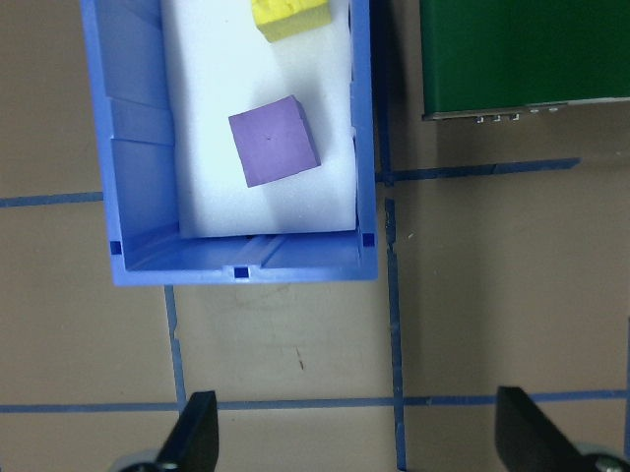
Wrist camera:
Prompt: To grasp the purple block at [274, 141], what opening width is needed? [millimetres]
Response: About 61 mm, judging by the image.

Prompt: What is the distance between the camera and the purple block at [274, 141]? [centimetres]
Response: Approximately 36.8 cm.

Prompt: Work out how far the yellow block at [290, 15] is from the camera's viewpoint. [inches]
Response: Its depth is about 13.9 in.

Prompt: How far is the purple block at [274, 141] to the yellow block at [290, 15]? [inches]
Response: Roughly 3.8 in.

